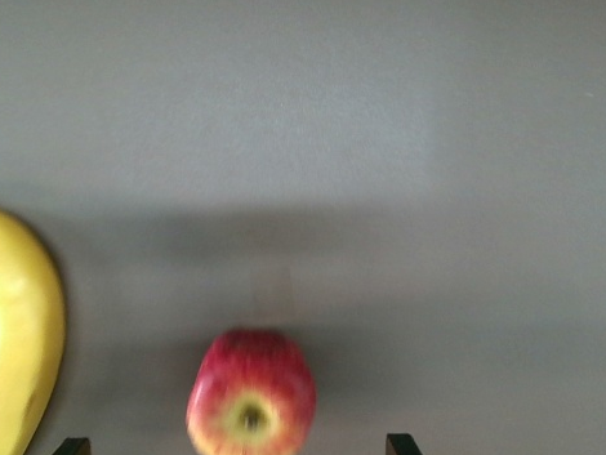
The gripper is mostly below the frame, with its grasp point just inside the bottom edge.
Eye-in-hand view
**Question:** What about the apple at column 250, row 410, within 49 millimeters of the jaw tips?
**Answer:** no

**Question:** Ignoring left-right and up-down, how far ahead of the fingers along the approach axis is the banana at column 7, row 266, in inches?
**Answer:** 4.2

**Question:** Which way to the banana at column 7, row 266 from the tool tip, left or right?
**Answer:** left

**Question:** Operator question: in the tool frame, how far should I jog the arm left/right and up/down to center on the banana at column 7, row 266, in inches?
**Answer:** 5.2 left, 1.9 up

